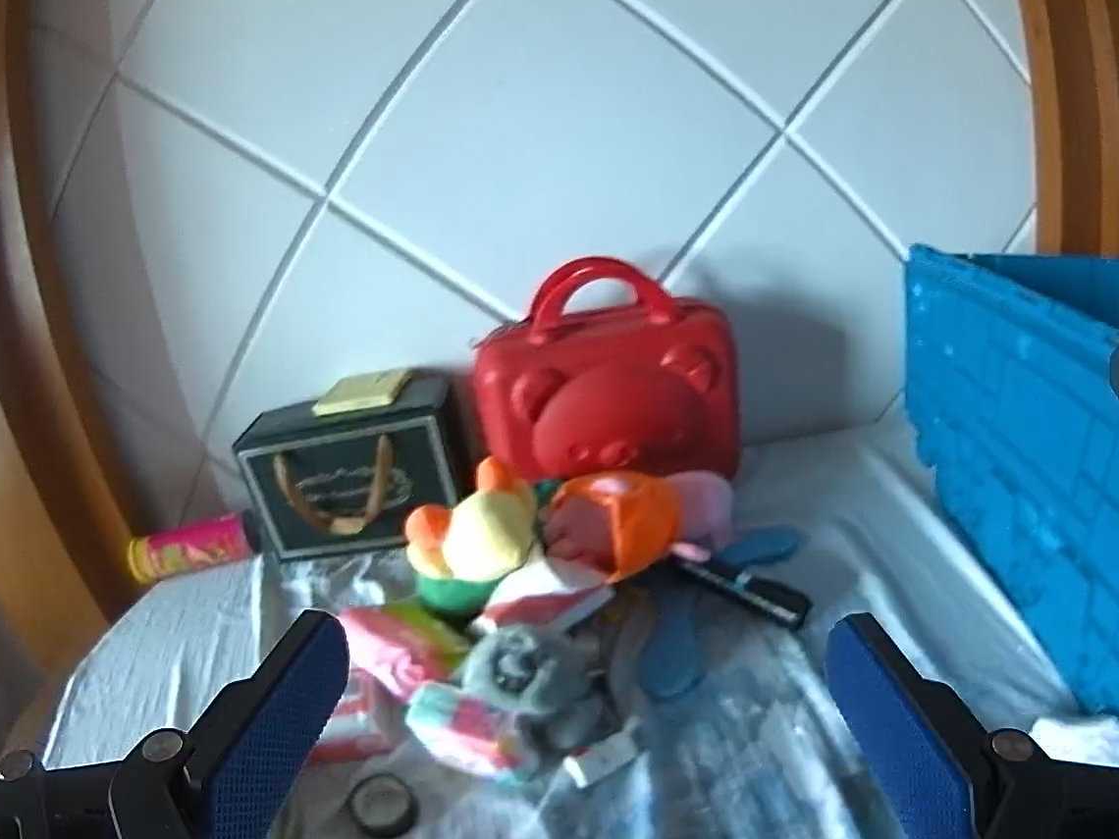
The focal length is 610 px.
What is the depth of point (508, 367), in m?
0.623
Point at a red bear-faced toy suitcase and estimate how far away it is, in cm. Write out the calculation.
Location: (630, 386)
Edge pixels: (473, 370), (735, 366)
Span in pixels = sqrt((735 - 473)^2 + (370 - 366)^2) = 262 px
Actual span ≈ 28.3 cm
Depth = focal length * actual span / span in pixels = 610 * 28.3 / 262 = 65.9 cm
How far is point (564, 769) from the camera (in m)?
0.413
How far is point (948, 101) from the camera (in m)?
0.670
